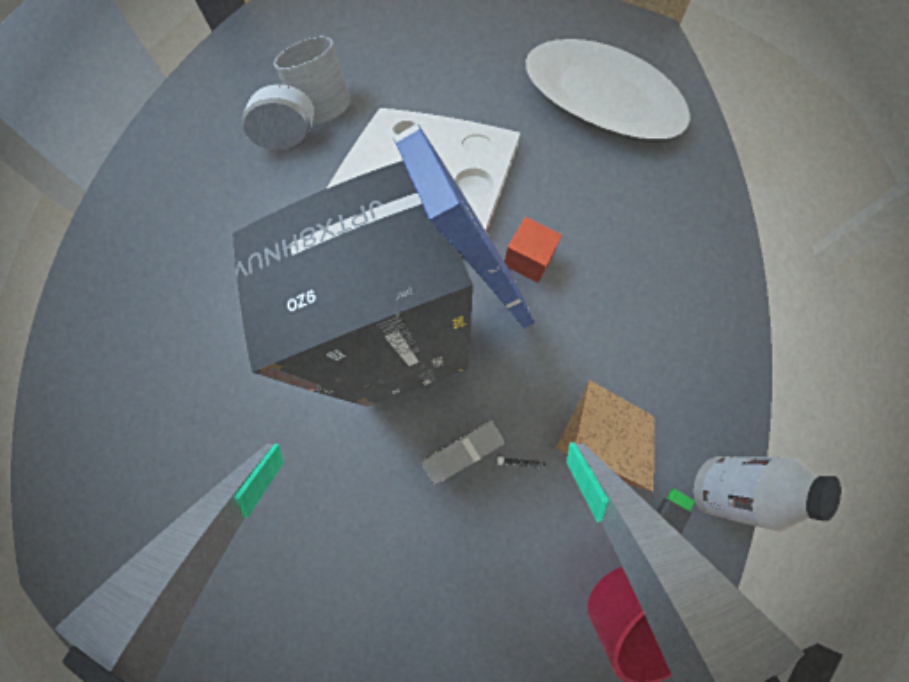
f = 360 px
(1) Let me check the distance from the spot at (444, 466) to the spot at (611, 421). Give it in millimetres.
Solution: 132 mm
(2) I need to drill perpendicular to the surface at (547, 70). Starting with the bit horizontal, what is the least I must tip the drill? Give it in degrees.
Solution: 66 deg
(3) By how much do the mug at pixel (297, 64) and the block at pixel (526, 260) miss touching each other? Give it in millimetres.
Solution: 285 mm
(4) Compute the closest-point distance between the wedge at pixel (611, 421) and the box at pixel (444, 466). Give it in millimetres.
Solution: 46 mm
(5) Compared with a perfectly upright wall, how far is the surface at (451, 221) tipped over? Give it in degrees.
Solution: 0 deg
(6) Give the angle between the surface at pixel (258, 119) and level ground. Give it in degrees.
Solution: 89 deg
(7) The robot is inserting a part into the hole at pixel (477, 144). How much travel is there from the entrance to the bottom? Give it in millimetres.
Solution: 4 mm
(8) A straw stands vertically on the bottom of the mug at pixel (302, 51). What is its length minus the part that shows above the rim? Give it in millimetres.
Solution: 88 mm
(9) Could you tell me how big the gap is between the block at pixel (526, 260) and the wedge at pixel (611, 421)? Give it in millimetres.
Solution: 95 mm
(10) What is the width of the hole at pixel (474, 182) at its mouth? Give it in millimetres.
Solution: 38 mm
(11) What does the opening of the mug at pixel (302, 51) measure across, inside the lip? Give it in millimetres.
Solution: 69 mm
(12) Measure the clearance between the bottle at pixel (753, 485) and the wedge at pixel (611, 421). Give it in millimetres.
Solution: 69 mm
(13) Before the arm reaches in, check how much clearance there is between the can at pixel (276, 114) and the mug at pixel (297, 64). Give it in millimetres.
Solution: 7 mm
